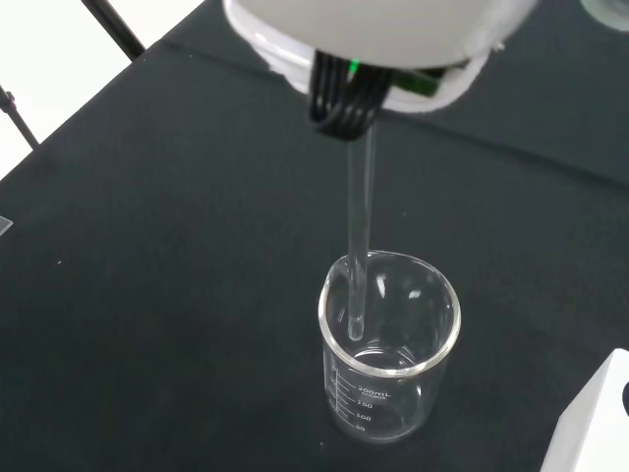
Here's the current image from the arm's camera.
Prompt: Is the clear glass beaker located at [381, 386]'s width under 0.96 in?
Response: no

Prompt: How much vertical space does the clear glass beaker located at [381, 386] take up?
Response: I'd say 3.8 in.

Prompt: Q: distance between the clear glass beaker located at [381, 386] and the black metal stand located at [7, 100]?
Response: roughly 18.2 in

